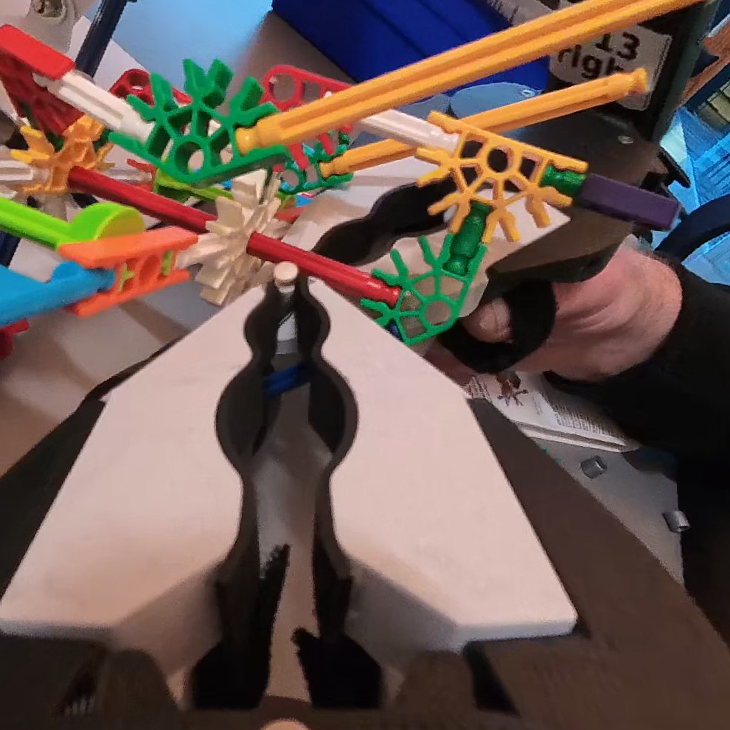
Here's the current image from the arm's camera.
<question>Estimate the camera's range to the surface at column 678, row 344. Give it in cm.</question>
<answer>Looks like 31.6 centimetres.</answer>
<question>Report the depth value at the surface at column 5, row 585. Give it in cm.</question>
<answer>The depth is 6.3 centimetres.</answer>
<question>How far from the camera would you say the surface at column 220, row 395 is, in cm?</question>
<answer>I'd estimate 9.3 centimetres.</answer>
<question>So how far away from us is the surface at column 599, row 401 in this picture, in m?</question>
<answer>I'd say 0.373 metres.</answer>
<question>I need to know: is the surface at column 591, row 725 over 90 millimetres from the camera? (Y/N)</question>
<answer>N</answer>
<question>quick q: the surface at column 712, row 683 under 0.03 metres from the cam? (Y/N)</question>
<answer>N</answer>
